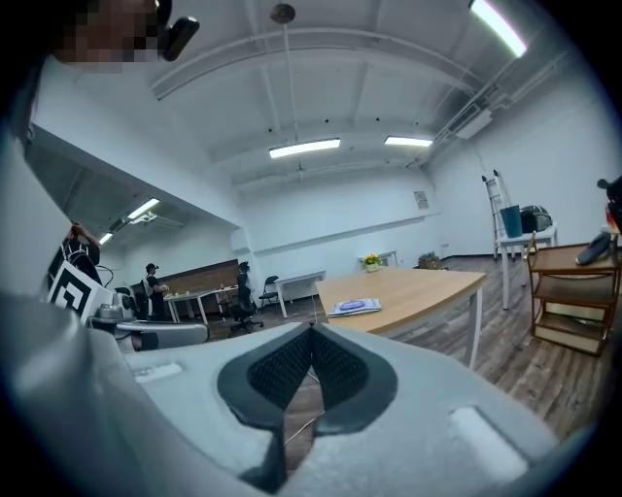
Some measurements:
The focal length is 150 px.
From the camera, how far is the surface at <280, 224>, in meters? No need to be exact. approximately 3.5 metres
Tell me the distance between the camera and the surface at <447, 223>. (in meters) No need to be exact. approximately 3.3 metres
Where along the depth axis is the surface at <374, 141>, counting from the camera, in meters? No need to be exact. approximately 2.8 metres
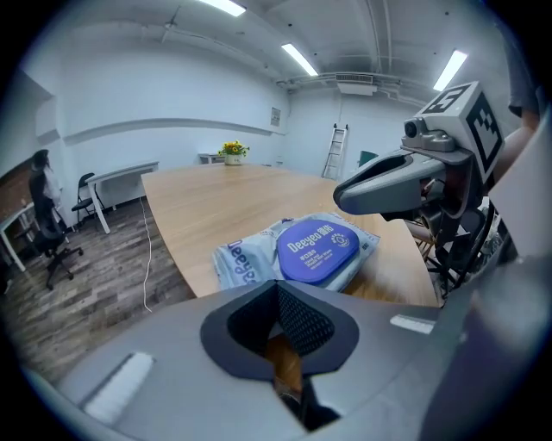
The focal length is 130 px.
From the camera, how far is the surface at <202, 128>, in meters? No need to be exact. approximately 2.2 metres
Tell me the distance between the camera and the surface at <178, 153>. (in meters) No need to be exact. approximately 2.1 metres
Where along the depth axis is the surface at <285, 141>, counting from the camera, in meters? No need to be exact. approximately 4.1 metres
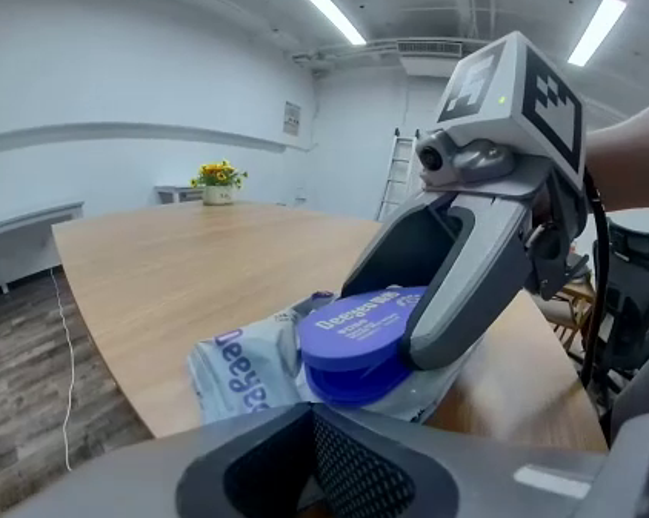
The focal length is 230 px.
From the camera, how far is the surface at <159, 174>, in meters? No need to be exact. approximately 2.4 metres
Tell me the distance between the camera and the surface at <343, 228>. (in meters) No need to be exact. approximately 0.6 metres
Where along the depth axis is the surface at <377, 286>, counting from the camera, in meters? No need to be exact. approximately 0.2 metres
